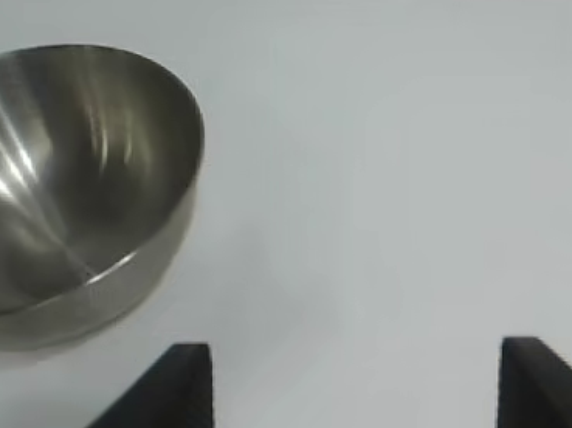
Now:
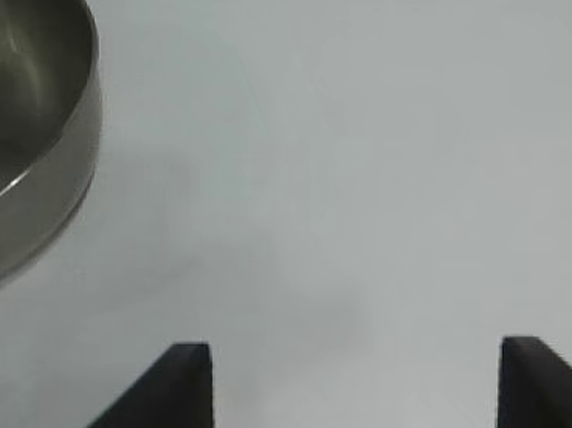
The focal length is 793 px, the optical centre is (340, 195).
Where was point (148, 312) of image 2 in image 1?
[215, 379]
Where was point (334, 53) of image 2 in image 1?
[400, 163]
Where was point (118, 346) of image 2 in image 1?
hidden
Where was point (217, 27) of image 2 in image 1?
[300, 125]
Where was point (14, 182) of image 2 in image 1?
[127, 256]
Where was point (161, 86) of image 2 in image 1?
[246, 173]
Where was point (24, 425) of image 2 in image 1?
out of view
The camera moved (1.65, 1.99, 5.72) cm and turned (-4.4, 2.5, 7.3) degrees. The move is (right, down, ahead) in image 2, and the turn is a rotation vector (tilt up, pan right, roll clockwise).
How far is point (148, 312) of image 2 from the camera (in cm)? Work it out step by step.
Same point in image 1: (215, 379)
Lens distortion: small
Corrected for the turn = (215, 379) rotated by (4.4, -2.5, -7.3) degrees = (202, 333)
Disparity in x = 202 - 148 = 54 px
Pixels from centre = 202 - 340 = -138 px
Depth = (focal length × move right - pixels from centre × move ahead) / disparity = (793 × 1.65 - (-138) × 5.72) / 54 = (1308.45 - (-789.36)) / 54 = 2097.81 / 54 = 38.8 cm
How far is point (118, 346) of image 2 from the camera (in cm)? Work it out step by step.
Same point in image 1: hidden, so can't triangulate
Depth by eye ≈ 37.4 cm
